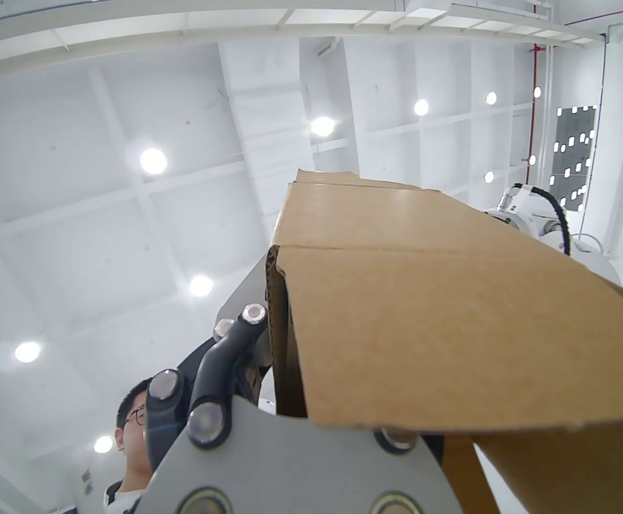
Prompt: How far is the spot at (27, 195) from the spot at (263, 134)?
A) 5.34 m
B) 1.79 m
C) 3.09 m
Response: C) 3.09 m

Prompt: How far is the spot at (137, 89) from the spot at (526, 106)?
A) 7.47 m
B) 15.68 m
Response: A) 7.47 m

Prompt: How far is the spot at (42, 224) from the spot at (391, 33)?
A) 5.84 m
B) 3.87 m
C) 8.81 m
Response: A) 5.84 m

Prompt: The spot at (526, 106) — depth?
A) 5.30 m
B) 2.73 m
Response: A) 5.30 m

Prompt: I want to know how far the spot at (263, 134) is from the camera.
A) 6.83 m
B) 2.01 m
C) 3.70 m
D) 1.09 m
Response: C) 3.70 m

Prompt: What's the distance from my viewpoint to the spot at (172, 179)?
A) 7.11 m
B) 3.49 m
Response: B) 3.49 m

Prompt: What depth does the camera see the spot at (42, 224) at?
A) 6.15 m
B) 1.49 m
C) 3.03 m
Response: C) 3.03 m

